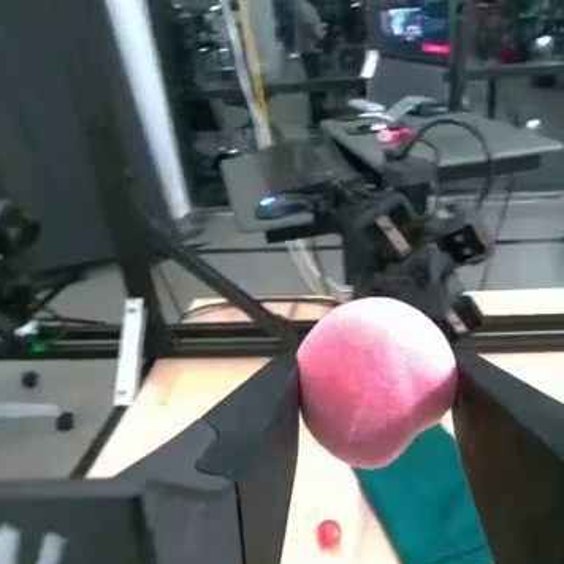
Please report the left/right offset of the pink fruit at 374,381 from the gripper. (Unit: centimetres) Format: JSON Use signs: + is right.
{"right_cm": -0.3}
distance camera the pink fruit at 374,381
(Unit: centimetres) Format: JSON
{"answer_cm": 9.8}
